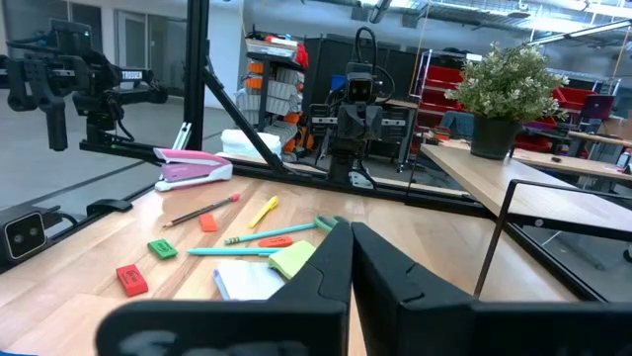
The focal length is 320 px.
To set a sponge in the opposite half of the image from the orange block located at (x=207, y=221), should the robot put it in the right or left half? right
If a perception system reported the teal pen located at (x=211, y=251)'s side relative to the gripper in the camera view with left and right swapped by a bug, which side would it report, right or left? right
